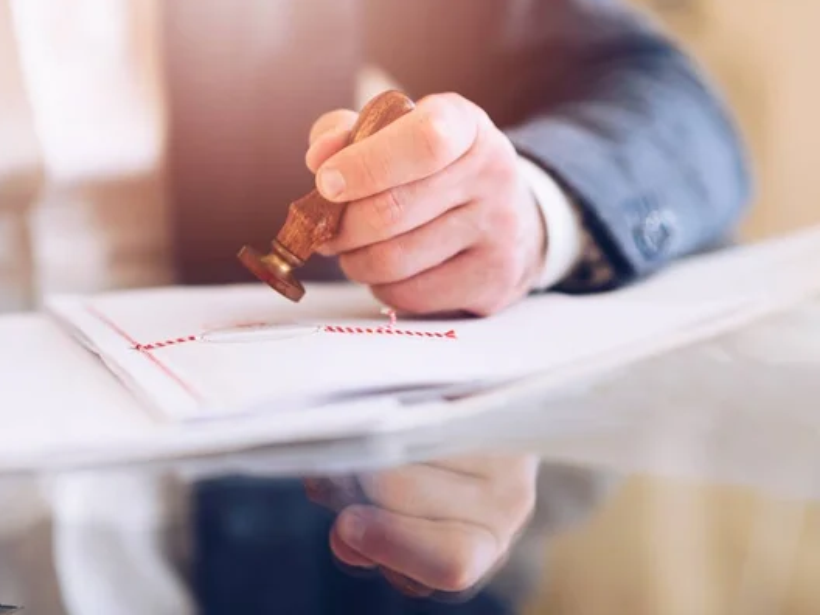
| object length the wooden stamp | 84 millimeters |
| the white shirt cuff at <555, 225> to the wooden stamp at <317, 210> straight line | 135 millimeters |
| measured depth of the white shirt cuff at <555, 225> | 643 millimeters |
